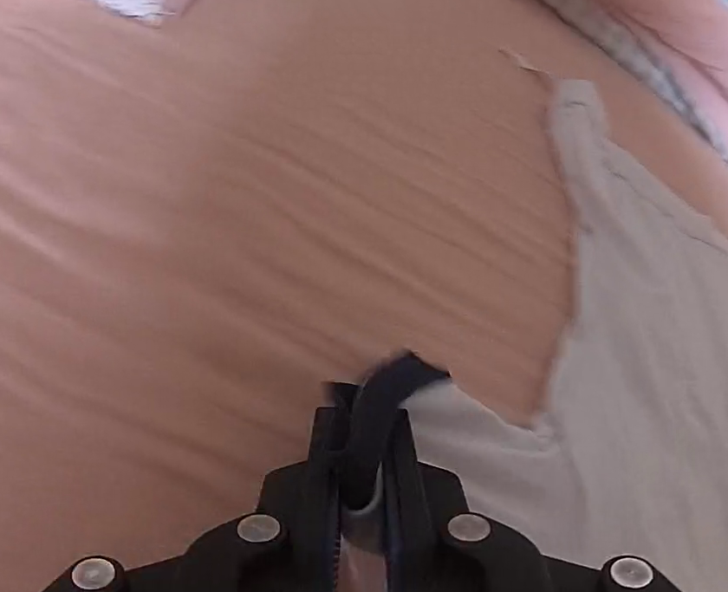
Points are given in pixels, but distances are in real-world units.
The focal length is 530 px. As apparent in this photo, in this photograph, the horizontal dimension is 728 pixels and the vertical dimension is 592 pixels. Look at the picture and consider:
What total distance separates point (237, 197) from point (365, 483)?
133 millimetres

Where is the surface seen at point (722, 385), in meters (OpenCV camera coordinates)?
(0.229, 0.058, 0.282)

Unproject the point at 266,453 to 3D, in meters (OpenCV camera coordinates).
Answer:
(-0.028, 0.046, 0.148)

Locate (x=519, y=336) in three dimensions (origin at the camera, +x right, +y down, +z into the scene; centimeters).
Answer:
(6.7, 1.8, 22.2)

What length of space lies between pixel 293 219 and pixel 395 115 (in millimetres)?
112

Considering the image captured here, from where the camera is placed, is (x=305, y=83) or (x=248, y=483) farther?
(x=305, y=83)

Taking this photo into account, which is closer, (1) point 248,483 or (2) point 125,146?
(1) point 248,483

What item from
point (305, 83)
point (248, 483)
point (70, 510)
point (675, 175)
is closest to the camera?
point (70, 510)

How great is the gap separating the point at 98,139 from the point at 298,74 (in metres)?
0.122

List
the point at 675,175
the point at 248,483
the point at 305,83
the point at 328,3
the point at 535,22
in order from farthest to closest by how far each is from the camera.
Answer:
the point at 535,22, the point at 675,175, the point at 328,3, the point at 305,83, the point at 248,483

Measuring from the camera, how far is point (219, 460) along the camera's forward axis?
0.141m

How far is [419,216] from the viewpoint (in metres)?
0.238

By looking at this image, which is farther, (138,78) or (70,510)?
(138,78)

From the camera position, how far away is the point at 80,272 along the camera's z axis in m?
0.152

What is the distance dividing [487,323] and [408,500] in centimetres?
13.9

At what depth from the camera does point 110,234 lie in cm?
16.4

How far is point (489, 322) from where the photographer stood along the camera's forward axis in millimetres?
218

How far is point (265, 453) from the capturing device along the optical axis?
0.485ft

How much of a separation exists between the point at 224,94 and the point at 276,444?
16.4 cm

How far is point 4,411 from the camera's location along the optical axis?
0.118 m

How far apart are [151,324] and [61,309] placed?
29mm

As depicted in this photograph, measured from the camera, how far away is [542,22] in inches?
22.35

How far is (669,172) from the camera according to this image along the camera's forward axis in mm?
460
